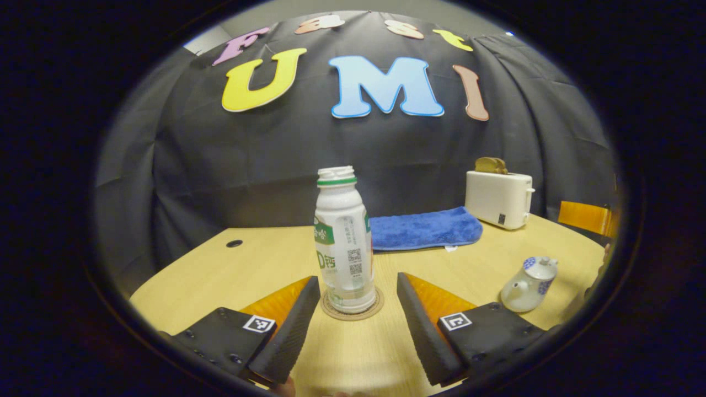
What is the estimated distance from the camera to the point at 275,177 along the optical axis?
50.7cm

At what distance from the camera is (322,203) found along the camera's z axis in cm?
16.0

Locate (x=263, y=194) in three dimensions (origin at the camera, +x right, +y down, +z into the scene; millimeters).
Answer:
(-294, -24, 522)

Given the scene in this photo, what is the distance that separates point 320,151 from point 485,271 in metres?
0.523

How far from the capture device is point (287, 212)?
21.14 inches

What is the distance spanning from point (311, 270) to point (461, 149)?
573mm

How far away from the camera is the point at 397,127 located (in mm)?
475

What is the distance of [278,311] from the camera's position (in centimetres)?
7.9

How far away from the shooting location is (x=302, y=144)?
1.585 feet

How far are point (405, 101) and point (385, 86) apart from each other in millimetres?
83

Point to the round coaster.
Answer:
(354, 316)

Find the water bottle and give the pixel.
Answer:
(345, 239)

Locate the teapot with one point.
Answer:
(529, 284)

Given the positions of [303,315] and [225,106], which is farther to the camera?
[225,106]

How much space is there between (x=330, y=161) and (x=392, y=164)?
181mm

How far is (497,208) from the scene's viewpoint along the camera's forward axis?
1.231 feet

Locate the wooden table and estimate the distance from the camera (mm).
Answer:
(260,264), 323 mm

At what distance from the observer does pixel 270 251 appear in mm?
385

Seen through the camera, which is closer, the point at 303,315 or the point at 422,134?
the point at 303,315

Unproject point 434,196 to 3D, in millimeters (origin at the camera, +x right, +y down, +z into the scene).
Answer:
(258, -17, 528)

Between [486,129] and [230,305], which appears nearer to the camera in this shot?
[230,305]
